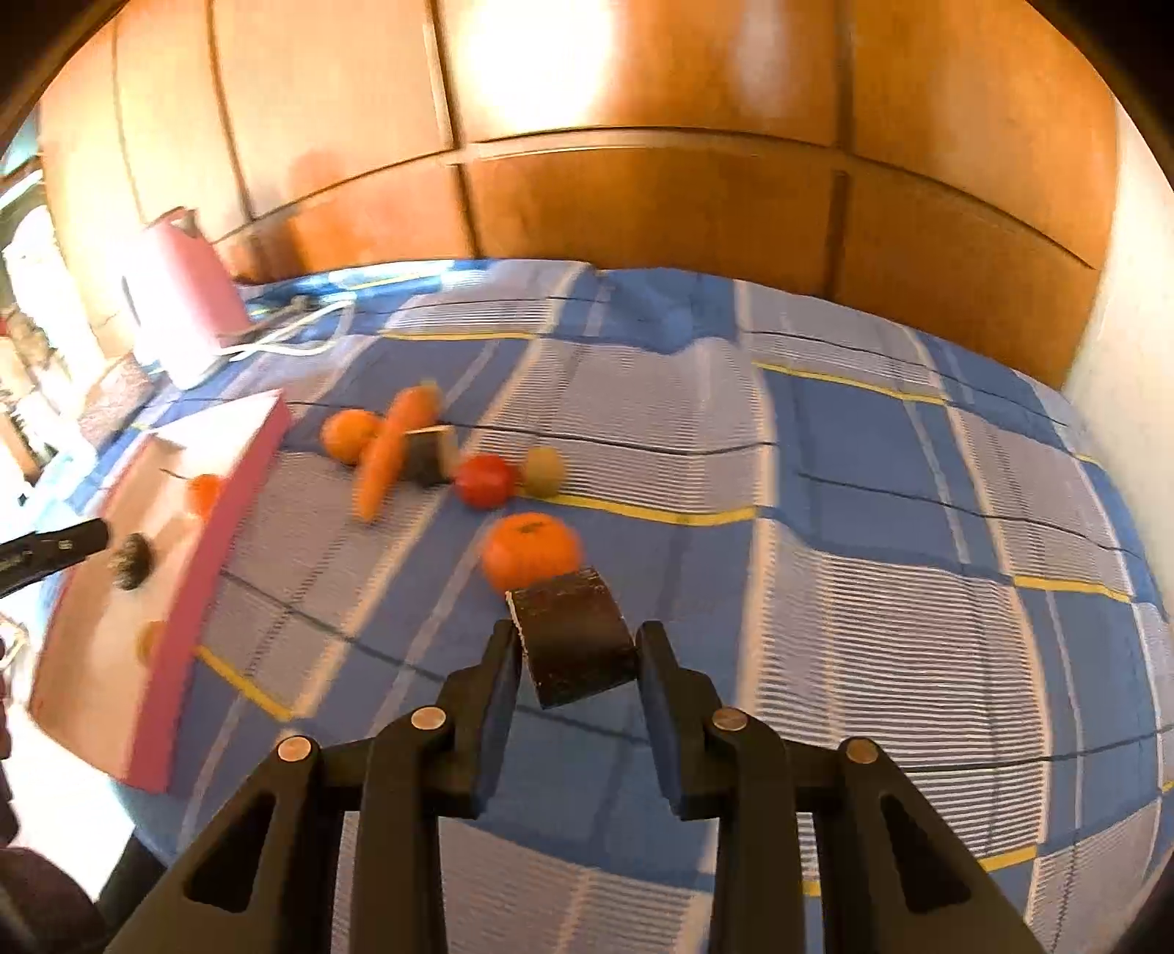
Left/right direction to push the tomato at <486, 478> to the blue checked cloth at <866, 525>: right.
Since the carrot at <413, 409> won't move, the blue checked cloth at <866, 525> must go to the left in the image to meet it.
